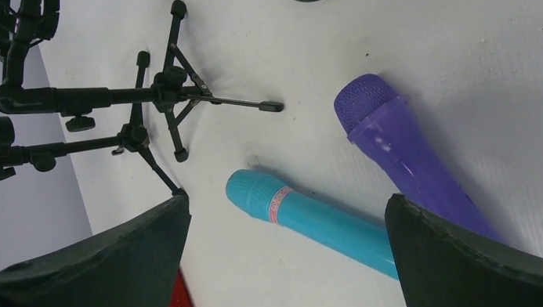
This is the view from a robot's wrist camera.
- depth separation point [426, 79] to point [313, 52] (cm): 6.2
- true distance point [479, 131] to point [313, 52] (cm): 14.8
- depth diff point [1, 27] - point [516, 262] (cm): 18.9
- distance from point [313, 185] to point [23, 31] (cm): 25.6
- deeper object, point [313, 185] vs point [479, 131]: point [313, 185]
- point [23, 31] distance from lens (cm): 25.0
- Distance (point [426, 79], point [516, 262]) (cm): 19.0
